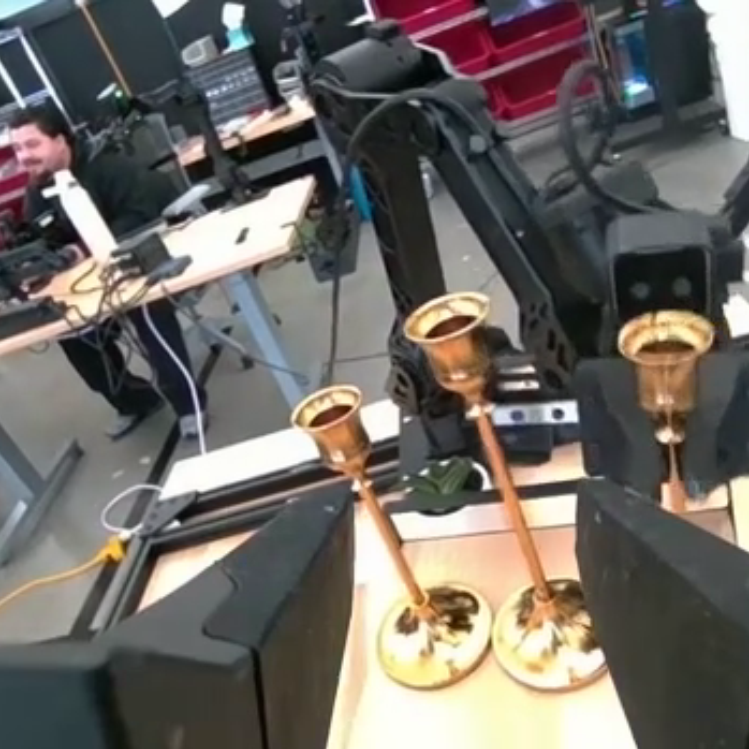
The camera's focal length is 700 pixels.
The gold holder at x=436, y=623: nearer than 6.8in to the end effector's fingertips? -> Nope
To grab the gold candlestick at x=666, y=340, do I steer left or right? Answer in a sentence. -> With respect to the fingers, the gold candlestick at x=666, y=340 is located on the right.
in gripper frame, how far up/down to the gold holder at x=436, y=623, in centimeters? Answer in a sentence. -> The up/down offset of the gold holder at x=436, y=623 from the tool axis, in the tool frame, is 18.7cm down.
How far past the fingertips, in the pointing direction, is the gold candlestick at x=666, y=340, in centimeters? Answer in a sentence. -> Depth-wise, along the approach, the gold candlestick at x=666, y=340 lies in front of the fingers by 15.1cm.
